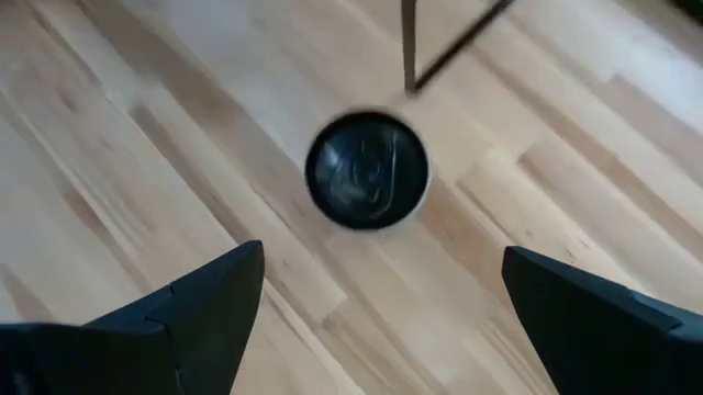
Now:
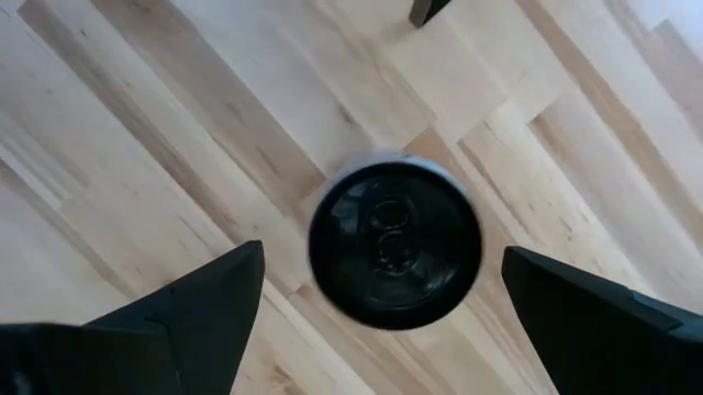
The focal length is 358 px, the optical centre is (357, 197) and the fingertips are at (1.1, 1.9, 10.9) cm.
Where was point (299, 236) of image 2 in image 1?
[324, 271]
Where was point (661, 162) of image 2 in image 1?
[647, 190]
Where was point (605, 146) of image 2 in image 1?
[590, 178]
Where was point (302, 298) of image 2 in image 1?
[328, 333]
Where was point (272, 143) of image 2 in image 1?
[304, 194]
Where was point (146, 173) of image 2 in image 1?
[203, 223]
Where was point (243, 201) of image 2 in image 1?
[277, 243]
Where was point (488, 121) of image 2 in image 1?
[479, 164]
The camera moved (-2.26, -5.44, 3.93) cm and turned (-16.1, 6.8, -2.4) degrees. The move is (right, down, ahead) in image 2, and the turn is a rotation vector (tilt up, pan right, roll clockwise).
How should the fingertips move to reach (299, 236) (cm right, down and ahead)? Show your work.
Same point in image 1: (324, 271)
Lens distortion: small
Corrected for the turn = (324, 271) rotated by (16.1, -6.8, 2.4) degrees = (280, 167)
Shift in y = 167 − 236 = -69 px
Pixels from centre = 167 − 197 = -30 px
Depth = (focal length × move down − pixels from centre × move ahead) ÷ shift = (358 × (-5.44) − (-30) × 3.93) ÷ (-69) = (-1947.52 − (-117.9)) ÷ (-69) = -1829.62 ÷ (-69) = 26.5 cm
Right of the camera = (x − centre x) × depth ÷ focal length = (299 − 357) × 26.5 ÷ 358 = -4.3 cm
Down from the camera = (y − centre y) × depth ÷ focal length = (236 − 197) × 26.5 ÷ 358 = 2.9 cm
Offset = (right, down, depth) − fingertips = (-4.3, 2.9, 26.5) − (1.1, 1.9, 10.9) = (-5.4, 1.0, 15.6) cm
Is that point where the fingertips would close? no
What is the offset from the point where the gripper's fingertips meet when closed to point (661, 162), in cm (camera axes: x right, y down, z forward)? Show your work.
Same point in image 1: (647, 190)
Lens distortion: small
Corrected for the turn = (647, 190) rotated by (16.1, -6.8, 2.4) degrees = (594, 102)
Shift in x = 594 − 661 = -67 px
Pixels from centre = 594 − 357 = 237 px
Depth = (focal length × move right − pixels from centre × move ahead) ÷ shift = (358 × (-2.26) − 237 × 3.93) ÷ (-67) = (-809.08 − 931.41) ÷ (-67) = -1740.49 ÷ (-67) = 26.0 cm
Right of the camera ≈ 22.5 cm
Down from the camera ≈ -2.6 cm
Offset = (right, down, depth) − fingertips = (22.5, -2.6, 26.0) − (1.1, 1.9, 10.9) = (21.4, -4.5, 15.1) cm
Is that point where the fingertips would close? no
